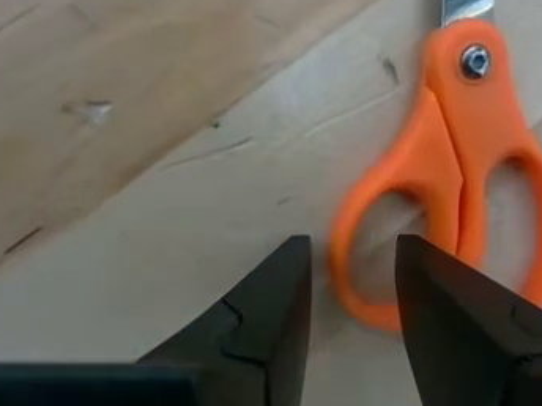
whats the distance gripper tips -> the red-handled scissors
(Unit: metres)
Answer:
Around 0.034 m to the red-handled scissors.
